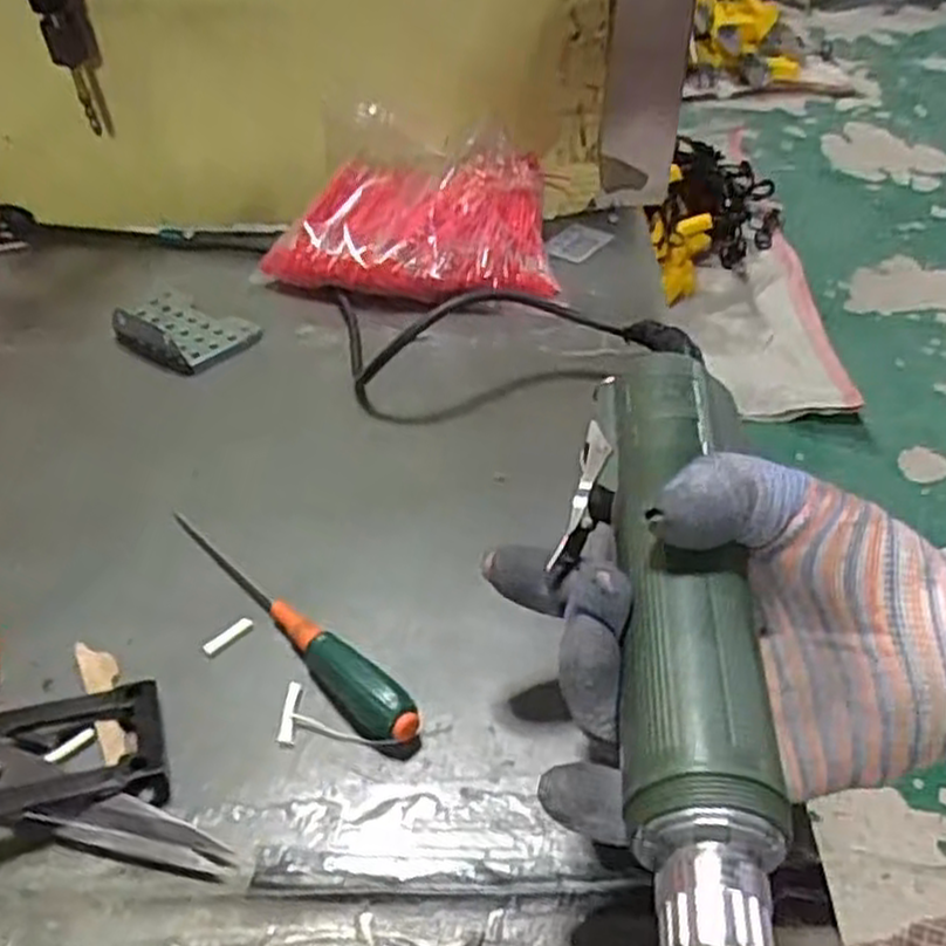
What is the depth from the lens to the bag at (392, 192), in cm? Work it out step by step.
Opposite edges: (263, 258), (559, 293)
Real size parallel to the image plane ~ 16.7 cm
Apparent size = sqrt((559 - 263)**2 + (293 - 258)**2) = 298 px
Focal length ~ 920 px
Distance from the camera = focal length * real size / apparent size = 920 * 16.7 / 298 = 51.6 cm
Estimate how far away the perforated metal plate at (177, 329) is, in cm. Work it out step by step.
Opposite edges: (115, 309), (235, 354)
Real size parallel to the image plane ~ 6.7 cm
Apparent size = sqrt((235 - 115)**2 + (354 - 309)**2) = 128 px
Distance from the camera = focal length * real size / apparent size = 920 * 6.7 / 128 = 48.2 cm
